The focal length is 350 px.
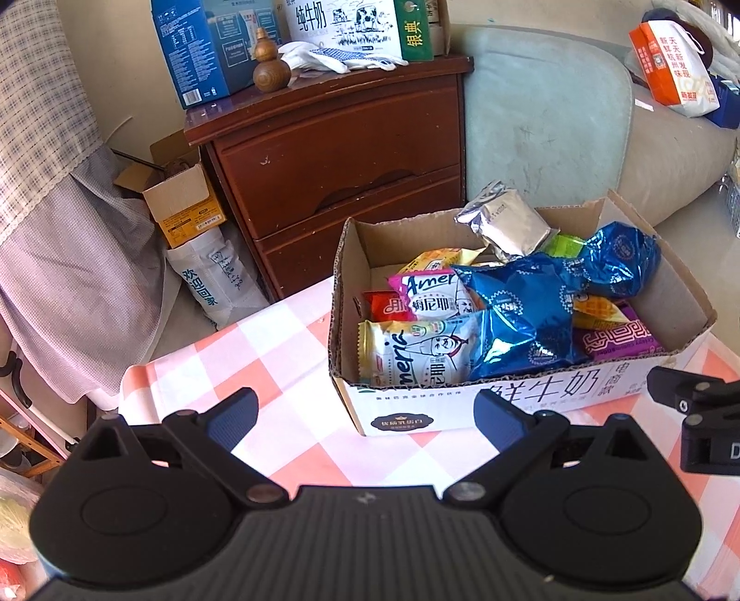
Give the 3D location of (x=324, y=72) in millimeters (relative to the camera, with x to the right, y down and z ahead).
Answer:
(-63, -369, 440)

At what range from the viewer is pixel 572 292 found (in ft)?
0.563

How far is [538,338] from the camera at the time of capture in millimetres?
168

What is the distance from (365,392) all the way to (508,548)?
0.509ft

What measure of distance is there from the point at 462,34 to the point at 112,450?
0.682 m

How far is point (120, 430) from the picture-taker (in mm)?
72

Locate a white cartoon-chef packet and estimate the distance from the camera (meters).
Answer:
[416,351], 0.212 meters

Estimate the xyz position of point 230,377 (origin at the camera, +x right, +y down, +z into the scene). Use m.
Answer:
(-0.127, 0.064, 0.304)

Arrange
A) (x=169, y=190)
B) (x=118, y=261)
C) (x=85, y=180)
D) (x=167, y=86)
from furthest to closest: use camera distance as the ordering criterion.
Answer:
(x=167, y=86) > (x=169, y=190) > (x=118, y=261) > (x=85, y=180)

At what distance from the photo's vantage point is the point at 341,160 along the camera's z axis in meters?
0.514

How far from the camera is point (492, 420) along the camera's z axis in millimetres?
112

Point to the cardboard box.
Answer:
[522, 397]

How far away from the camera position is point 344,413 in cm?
26.3

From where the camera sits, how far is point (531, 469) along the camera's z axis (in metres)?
0.067

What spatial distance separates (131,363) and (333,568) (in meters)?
0.668

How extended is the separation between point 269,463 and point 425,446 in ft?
0.393

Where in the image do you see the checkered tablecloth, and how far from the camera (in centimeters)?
(277, 351), 31.9 centimeters

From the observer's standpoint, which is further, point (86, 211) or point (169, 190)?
point (169, 190)

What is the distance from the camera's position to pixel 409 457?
0.230 m

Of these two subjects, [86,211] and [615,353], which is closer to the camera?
[615,353]
